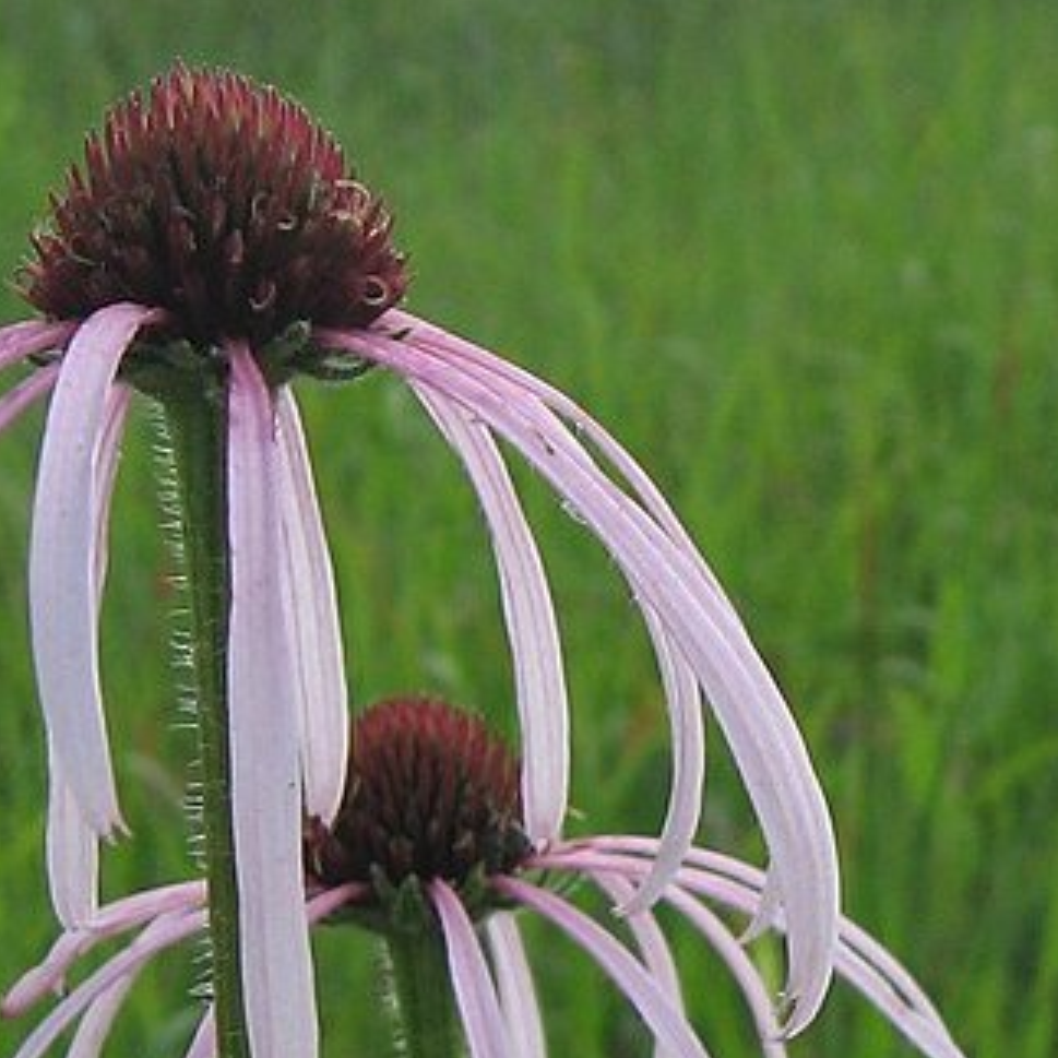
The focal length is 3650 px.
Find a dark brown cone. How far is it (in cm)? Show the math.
Position in the image: (217, 217)
Edges: (54, 201), (391, 237)
Span in the image = √((391 - 54)² + (237 - 201)²) = 339 px
Actual span ≈ 2.8 cm
Distance from the camera = focal length × actual span / span in the image = 3650 × 2.8 / 339 = 30.1 cm
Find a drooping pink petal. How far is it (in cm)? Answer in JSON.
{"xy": [266, 771], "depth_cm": 23.7}
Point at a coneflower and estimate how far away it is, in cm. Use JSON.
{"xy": [217, 352], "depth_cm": 28.0}
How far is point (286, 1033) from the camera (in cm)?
23.5
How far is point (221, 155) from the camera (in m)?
0.311
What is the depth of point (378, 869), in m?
0.337
